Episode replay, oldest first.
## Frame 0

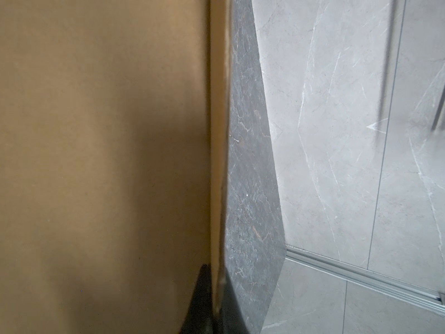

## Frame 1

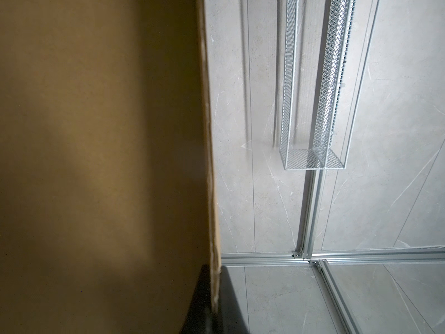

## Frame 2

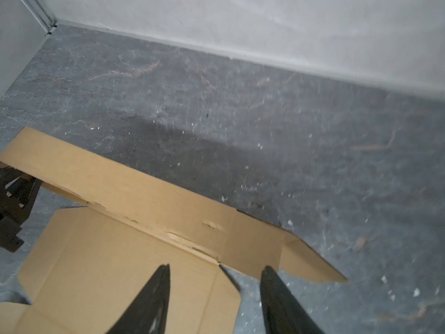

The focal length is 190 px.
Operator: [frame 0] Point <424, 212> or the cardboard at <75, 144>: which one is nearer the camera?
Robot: the cardboard at <75, 144>
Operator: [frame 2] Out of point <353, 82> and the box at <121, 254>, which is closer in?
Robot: the box at <121, 254>
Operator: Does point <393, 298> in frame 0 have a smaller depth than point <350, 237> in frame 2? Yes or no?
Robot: no
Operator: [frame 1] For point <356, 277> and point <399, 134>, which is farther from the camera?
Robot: point <356, 277>
